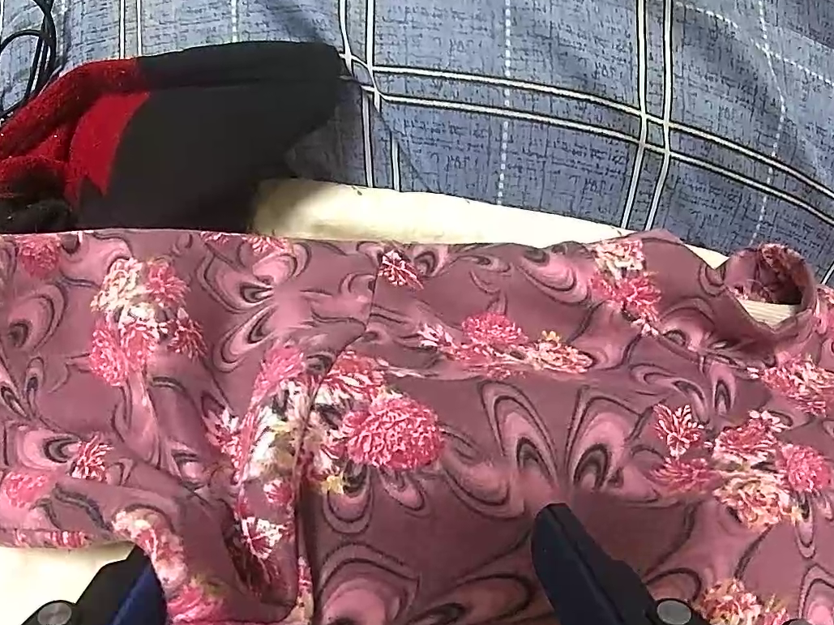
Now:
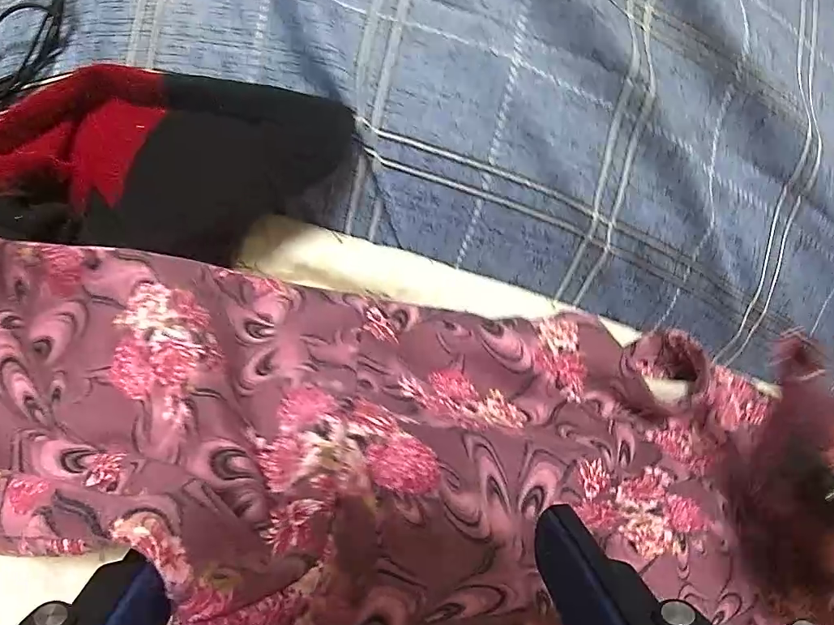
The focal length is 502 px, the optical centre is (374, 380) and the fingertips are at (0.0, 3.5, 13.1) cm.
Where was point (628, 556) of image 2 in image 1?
[724, 528]
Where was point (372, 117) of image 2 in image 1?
[365, 55]
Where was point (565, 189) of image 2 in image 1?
[600, 91]
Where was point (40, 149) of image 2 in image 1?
[35, 153]
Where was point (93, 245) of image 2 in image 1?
[75, 230]
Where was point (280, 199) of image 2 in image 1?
[280, 158]
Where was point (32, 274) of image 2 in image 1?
[6, 258]
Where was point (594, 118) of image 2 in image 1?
[613, 7]
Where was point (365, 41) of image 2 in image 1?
out of view
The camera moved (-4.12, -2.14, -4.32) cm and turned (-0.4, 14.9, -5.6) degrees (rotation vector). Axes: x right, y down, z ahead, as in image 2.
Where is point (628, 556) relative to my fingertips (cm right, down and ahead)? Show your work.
Same point in image 1: (724, 528)
Lens distortion: too large to triangulate
Estimated depth ≈ 17.9 cm
Right of the camera ≈ 10.5 cm
Down from the camera ≈ 7.3 cm
Offset = (right, down, depth) - fingertips = (10.5, 7.3, 17.9) - (0.0, 3.5, 13.1) = (10.5, 3.8, 4.8) cm
If I closed now, would that point be between the fingertips? no
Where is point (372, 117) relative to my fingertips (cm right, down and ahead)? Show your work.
Same point in image 1: (365, 55)
Lens distortion: large, but it mostly cancels out here
With the camera's turn undone = (365, 55) rotated by (0.4, -14.9, 5.6) degrees = (265, 34)
Parallax in x = 265 - 372 = -107 px
Pixels from centre = 265 - 374 = -109 px
Depth = (focal length × move right - pixels from centre × move ahead) / parallax = (502 × (-4.12) - (-109) × (-4.32)) / (-107) = (-2068.24 - 470.88) / (-107) = -2539.12 / (-107) = 23.7 cm
Right of the camera ≈ -0.1 cm
Down from the camera ≈ -13.7 cm
Offset = (right, down, depth) - fingertips = (-0.1, -13.7, 23.7) - (0.0, 3.5, 13.1) = (-0.1, -17.2, 10.6) cm
If I closed now, would that point be between the fingertips? no
